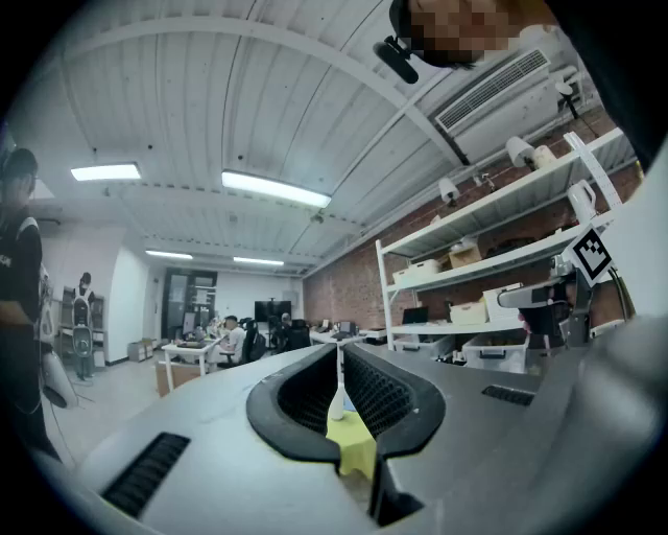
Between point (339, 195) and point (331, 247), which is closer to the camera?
point (339, 195)

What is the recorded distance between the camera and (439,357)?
3.476 feet

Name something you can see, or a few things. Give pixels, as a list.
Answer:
- yellow-green counter (353, 444)

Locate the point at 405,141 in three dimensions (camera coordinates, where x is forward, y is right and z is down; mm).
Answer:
(1430, 735, -1377)

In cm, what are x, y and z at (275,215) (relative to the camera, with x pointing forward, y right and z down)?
(227.8, -99.3, -75.3)

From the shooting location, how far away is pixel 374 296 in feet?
8.807

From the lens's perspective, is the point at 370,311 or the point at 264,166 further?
the point at 370,311

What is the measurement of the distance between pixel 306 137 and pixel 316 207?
4.038 feet

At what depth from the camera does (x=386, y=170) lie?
1.863 metres

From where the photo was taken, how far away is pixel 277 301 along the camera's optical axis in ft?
16.501

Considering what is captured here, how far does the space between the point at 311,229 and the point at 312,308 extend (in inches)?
107.05

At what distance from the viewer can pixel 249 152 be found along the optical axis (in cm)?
138.4

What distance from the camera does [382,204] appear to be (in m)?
2.551

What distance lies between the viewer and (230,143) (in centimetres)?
122.7

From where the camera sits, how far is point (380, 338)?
2.101 m

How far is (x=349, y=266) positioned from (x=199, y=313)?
3.414m

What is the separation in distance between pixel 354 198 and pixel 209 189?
7.119 ft

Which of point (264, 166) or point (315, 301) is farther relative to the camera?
point (315, 301)
